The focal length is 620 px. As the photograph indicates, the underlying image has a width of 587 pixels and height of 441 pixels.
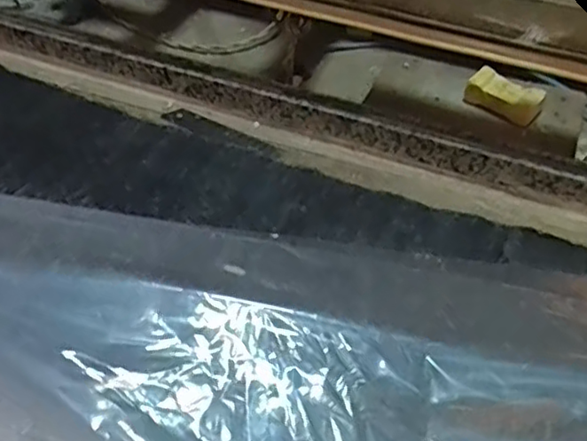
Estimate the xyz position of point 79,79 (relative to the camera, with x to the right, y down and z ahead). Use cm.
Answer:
(-16.9, -11.1, 49.1)

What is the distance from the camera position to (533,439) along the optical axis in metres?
0.303

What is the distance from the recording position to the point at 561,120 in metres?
0.429

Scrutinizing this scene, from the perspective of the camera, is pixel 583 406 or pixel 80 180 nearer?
pixel 583 406

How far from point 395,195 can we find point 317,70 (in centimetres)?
14.9

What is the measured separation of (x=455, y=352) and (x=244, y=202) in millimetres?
164

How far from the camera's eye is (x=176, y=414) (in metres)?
0.288

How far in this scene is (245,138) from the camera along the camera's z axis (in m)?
0.448

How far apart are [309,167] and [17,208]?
0.194m

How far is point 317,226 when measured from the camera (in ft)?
1.287

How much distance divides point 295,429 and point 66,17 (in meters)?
0.427

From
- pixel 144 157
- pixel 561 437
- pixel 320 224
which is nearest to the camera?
pixel 561 437

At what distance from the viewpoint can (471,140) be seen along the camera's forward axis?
1.338 feet

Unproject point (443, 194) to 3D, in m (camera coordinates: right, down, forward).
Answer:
(0.100, -0.017, 0.414)

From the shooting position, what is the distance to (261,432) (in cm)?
28.9

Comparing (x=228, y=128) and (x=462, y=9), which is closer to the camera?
(x=462, y=9)

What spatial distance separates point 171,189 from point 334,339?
0.161 m

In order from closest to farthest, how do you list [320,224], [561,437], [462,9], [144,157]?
[561,437], [462,9], [320,224], [144,157]

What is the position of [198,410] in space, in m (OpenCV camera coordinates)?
(-0.045, 0.089, 0.291)

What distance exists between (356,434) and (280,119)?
23.7cm

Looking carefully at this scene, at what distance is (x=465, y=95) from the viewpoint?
440 millimetres

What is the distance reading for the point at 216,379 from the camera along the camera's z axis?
302 millimetres

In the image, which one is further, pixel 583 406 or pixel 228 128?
pixel 228 128
